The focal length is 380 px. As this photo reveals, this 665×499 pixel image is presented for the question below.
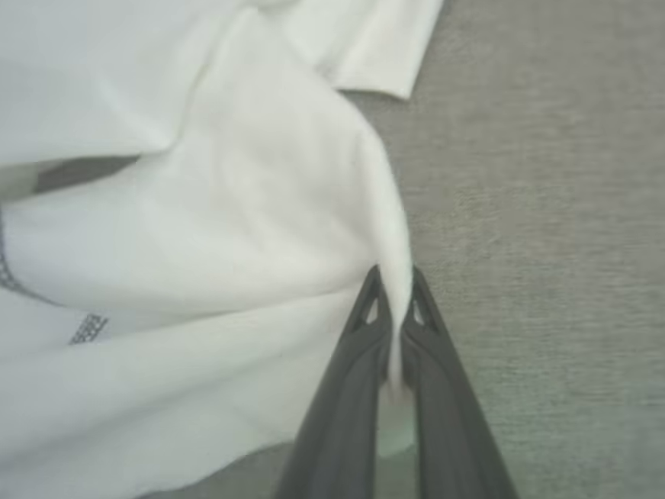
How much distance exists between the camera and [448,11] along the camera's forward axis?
150 mm

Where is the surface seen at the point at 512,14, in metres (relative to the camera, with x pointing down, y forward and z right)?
(-0.099, 0.145, 0.075)

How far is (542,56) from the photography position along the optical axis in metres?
0.139

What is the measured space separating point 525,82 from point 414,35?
0.048m

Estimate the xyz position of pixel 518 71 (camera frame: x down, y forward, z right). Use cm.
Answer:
(-7.1, 13.9, 7.4)

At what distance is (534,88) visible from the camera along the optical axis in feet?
0.445

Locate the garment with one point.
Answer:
[196, 233]

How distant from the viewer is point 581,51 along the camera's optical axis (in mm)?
136

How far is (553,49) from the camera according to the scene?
138mm

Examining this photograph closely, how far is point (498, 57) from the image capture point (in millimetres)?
142

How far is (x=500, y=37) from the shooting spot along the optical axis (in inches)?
5.65

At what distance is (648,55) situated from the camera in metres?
0.130
